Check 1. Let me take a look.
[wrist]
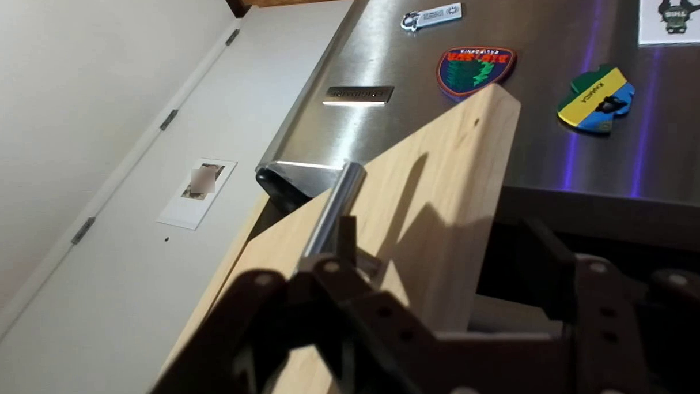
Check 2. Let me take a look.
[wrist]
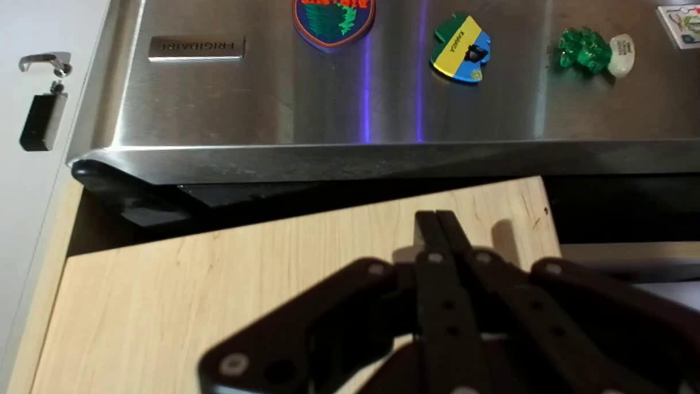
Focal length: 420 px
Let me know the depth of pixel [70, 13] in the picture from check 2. 1.52 m.
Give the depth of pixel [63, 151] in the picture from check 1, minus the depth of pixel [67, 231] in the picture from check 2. 1.47 m.
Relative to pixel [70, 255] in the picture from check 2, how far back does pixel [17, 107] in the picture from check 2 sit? 0.95 m.
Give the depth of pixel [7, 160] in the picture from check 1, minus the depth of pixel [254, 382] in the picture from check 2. 1.61 m.
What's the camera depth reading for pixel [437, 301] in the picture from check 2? 0.10 m.
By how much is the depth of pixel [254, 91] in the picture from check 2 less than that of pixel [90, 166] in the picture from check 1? 1.61 m.
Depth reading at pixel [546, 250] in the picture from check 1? 0.14 m.
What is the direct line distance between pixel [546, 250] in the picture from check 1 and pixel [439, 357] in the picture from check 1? 0.08 m.
